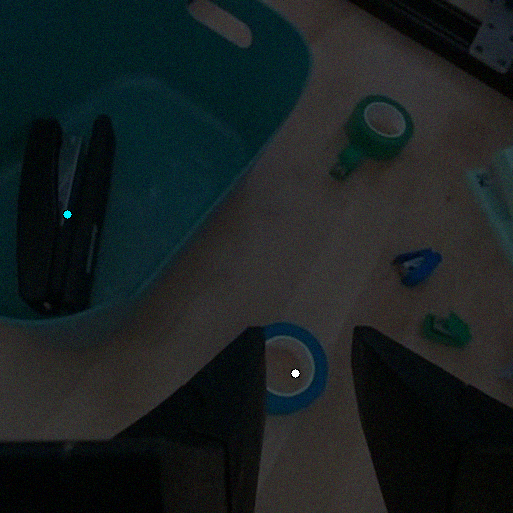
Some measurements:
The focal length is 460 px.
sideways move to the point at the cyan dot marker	6 inches to the left.
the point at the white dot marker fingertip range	9 inches.
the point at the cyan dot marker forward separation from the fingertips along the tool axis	9 inches.
